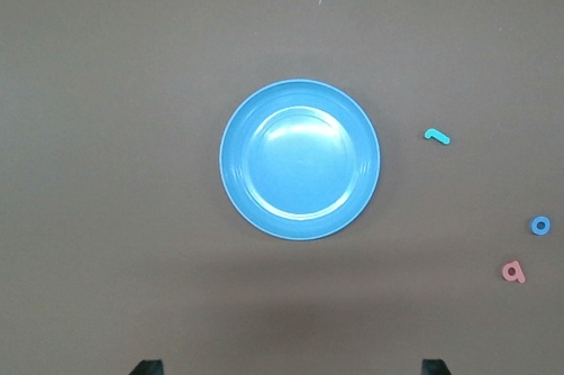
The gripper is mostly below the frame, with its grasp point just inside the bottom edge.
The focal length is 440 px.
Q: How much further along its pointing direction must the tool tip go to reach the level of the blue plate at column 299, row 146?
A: Roughly 16 inches
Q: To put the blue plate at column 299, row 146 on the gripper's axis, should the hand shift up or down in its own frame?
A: Up
